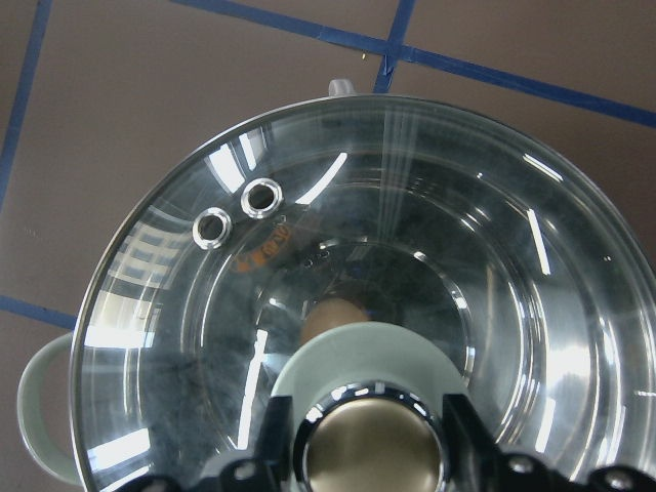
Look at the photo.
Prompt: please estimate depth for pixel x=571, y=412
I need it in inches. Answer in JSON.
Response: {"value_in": 8.1}

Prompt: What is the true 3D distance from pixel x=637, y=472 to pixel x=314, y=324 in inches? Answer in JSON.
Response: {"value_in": 6.5}

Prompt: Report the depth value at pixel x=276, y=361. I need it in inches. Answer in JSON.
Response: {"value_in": 9.5}

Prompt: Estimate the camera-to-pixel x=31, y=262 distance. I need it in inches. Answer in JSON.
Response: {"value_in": 13.1}

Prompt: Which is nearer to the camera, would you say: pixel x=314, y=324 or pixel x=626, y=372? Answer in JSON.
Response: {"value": "pixel x=626, y=372"}

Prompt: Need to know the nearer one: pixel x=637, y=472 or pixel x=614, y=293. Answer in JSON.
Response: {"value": "pixel x=637, y=472"}

